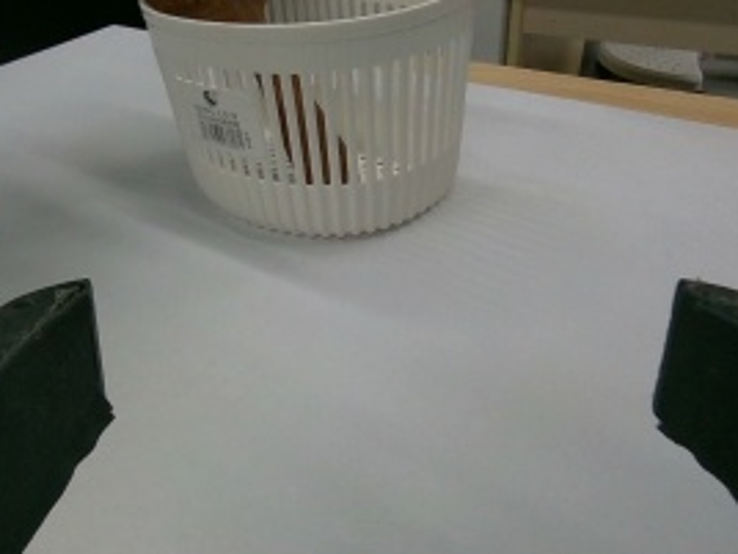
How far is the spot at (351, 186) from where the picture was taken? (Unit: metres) 0.265 m
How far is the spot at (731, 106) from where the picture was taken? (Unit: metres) 0.404 m
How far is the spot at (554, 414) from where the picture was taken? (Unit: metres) 0.201 m
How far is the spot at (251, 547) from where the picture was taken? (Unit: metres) 0.168 m
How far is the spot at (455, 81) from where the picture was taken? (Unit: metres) 0.266 m
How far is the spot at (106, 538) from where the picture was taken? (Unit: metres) 0.171 m
